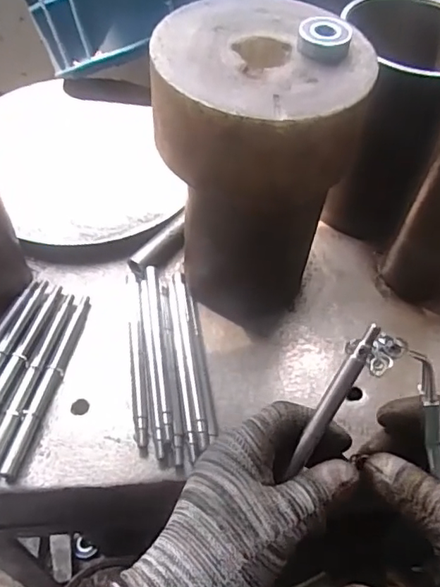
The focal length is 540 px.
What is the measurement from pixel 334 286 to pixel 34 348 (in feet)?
0.909

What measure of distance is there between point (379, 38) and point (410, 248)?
0.202 m

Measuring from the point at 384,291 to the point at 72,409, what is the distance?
0.306 m

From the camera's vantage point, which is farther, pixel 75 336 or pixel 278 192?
pixel 75 336

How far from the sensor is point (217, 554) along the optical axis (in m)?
0.275

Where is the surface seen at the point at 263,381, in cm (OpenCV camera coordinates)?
(3.6, 7.4, 45.1)

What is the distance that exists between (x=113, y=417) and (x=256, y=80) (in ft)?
0.884

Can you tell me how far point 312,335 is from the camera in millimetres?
479

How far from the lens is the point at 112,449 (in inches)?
16.20

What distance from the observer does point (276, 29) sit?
1.207ft

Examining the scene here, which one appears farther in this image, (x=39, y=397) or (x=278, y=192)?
(x=39, y=397)

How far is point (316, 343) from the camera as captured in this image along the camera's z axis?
47.2cm

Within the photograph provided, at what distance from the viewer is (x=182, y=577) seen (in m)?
0.273

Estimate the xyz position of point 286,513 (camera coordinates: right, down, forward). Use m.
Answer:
(0.036, 0.118, 0.288)

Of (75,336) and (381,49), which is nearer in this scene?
(75,336)

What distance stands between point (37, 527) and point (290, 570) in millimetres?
431

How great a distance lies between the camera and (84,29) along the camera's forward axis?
592 mm

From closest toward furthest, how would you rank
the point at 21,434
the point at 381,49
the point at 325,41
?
the point at 325,41, the point at 21,434, the point at 381,49

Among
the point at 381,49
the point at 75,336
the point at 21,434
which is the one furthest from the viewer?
the point at 381,49

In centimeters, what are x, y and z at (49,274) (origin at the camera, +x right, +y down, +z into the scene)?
(-15.9, -1.8, 50.3)

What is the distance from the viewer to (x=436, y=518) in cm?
28.3

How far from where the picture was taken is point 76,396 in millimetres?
436

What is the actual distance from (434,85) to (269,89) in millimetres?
215
